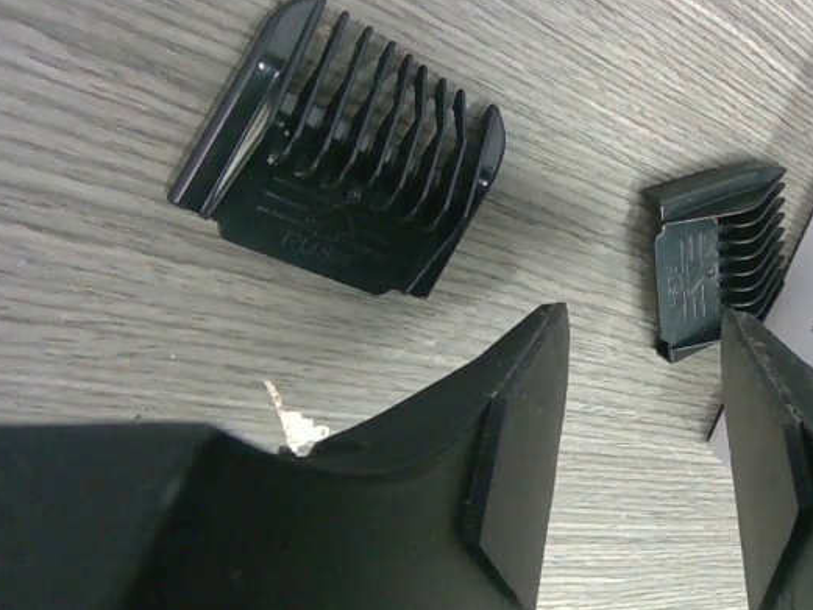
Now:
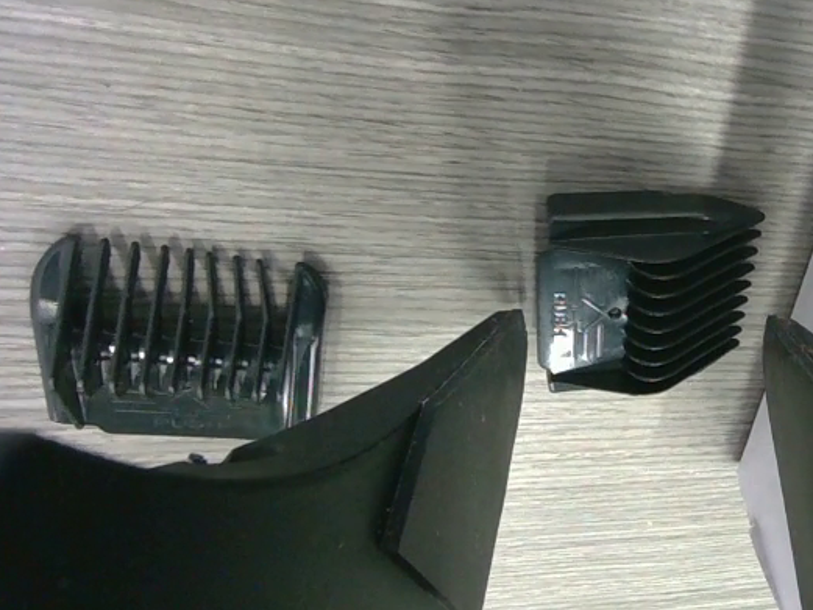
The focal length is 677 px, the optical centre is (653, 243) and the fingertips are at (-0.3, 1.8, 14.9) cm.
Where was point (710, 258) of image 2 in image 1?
[767, 207]
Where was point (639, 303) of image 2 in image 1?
[729, 253]
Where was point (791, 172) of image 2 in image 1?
out of view
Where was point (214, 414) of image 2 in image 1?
[354, 241]
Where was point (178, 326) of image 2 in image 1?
[380, 125]
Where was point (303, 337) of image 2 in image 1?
[479, 181]
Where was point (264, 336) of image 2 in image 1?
[446, 164]
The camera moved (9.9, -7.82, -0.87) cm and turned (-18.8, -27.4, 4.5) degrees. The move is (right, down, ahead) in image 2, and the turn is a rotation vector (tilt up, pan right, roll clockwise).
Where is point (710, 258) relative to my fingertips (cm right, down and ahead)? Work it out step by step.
Same point in image 1: (767, 207)
Lens distortion: small
Corrected for the turn = (767, 207) rotated by (18.8, 27.4, -4.5) degrees = (1182, -101)
Parallax in x = 1182 - 710 = 472 px
Pixels from centre = 1182 - 653 = 529 px
Depth = (focal length * move right - pixels from centre * move ahead) / parallax = (677 * 9.9 - 529 * (-0.87)) / 472 = (6702.3 - (-460.23)) / 472 = 7162.53 / 472 = 15.2 cm
Right of the camera = (x - centre x) * depth / focal length = (710 - 653) * 15.2 / 677 = 1.3 cm
Down from the camera = (y - centre y) * depth / focal length = (258 - 243) * 15.2 / 677 = 0.3 cm
From the fingertips = (right, down, depth) - fingertips = (1.3, 0.3, 15.2) - (-0.3, 1.8, 14.9) = (1.6, -1.5, 0.3) cm
Between the fingers? maybe
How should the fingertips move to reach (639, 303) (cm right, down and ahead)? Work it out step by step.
Same point in image 1: (729, 253)
Lens distortion: small
Corrected for the turn = (729, 253) rotated by (18.8, 27.4, -4.5) degrees = (1117, -26)
Parallax in x = 1117 - 639 = 478 px
Pixels from centre = 1117 - 653 = 464 px
Depth = (focal length * move right - pixels from centre * move ahead) / parallax = (677 * 9.9 - 464 * (-0.87)) / 478 = (6702.3 - (-403.68)) / 478 = 7105.98 / 478 = 14.9 cm
Right of the camera = (x - centre x) * depth / focal length = (639 - 653) * 14.9 / 677 = -0.3 cm
Down from the camera = (y - centre y) * depth / focal length = (303 - 243) * 14.9 / 677 = 1.3 cm
From the fingertips = (right, down, depth) - fingertips = (-0.3, 1.3, 14.9) - (-0.3, 1.8, 14.9) = (0.0, -0.5, 0.0) cm
Between the fingers? yes
